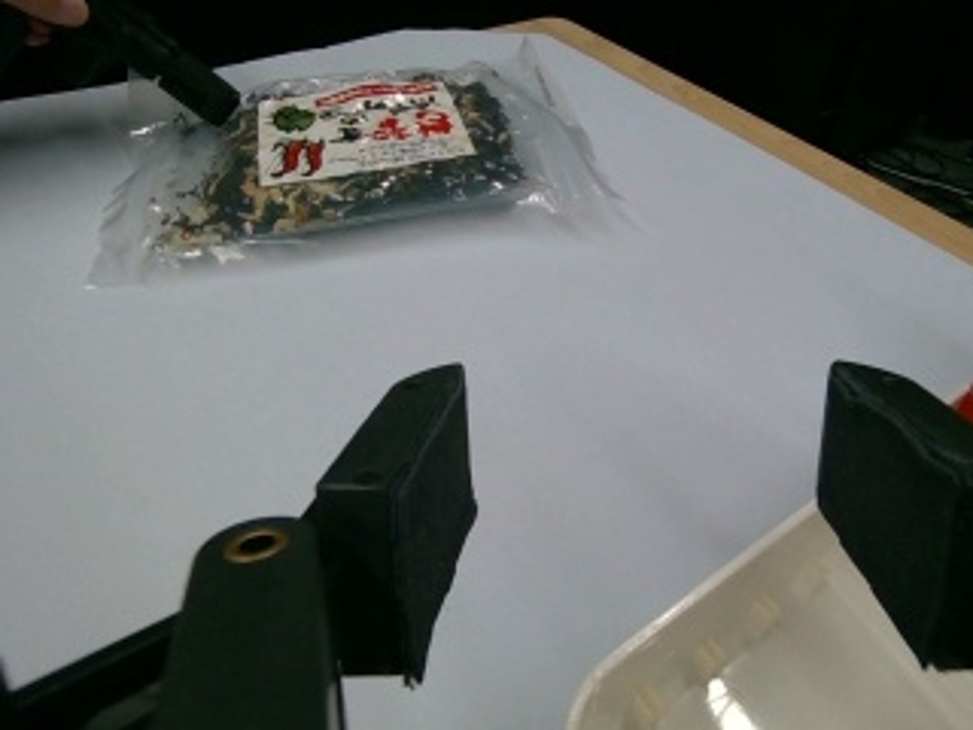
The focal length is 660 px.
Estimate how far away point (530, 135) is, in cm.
43.9
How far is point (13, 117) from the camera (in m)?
0.432
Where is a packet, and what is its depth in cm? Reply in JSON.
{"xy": [345, 150], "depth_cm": 38.9}
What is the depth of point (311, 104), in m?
0.424
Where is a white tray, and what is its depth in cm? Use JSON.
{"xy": [776, 652], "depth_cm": 21.7}
